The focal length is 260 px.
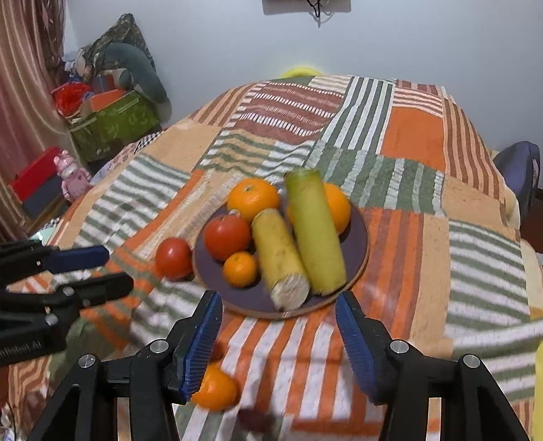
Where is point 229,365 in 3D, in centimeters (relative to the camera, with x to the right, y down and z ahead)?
(-3.6, 11.9, 18.6)

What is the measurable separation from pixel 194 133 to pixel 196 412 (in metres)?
0.463

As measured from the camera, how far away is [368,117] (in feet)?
1.456

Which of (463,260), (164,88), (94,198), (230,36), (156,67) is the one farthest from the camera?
(164,88)

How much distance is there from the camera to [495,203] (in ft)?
0.989

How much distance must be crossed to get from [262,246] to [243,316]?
6.8cm

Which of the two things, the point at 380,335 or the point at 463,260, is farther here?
the point at 463,260

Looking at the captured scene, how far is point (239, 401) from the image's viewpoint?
161 mm

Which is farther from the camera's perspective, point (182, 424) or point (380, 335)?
point (182, 424)

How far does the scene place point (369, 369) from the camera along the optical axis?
63 mm

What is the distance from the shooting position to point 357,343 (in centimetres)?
7.8

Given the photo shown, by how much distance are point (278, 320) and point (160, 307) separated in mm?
127

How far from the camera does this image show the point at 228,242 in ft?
0.839

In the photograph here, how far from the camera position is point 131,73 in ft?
3.851

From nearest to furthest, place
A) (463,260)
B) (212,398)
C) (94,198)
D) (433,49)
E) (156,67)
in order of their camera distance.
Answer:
(212,398) → (463,260) → (94,198) → (433,49) → (156,67)

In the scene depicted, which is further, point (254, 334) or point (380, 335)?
point (254, 334)

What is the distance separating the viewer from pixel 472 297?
18.8 centimetres

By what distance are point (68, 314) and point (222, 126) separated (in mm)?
445

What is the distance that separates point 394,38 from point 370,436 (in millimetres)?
1319

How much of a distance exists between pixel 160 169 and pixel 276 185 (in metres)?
0.228

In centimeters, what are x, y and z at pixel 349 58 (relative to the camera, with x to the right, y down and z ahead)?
(36.2, -77.3, 100.2)

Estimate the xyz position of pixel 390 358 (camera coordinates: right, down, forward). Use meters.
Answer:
(0.036, 0.042, 0.064)

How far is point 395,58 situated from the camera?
918 mm
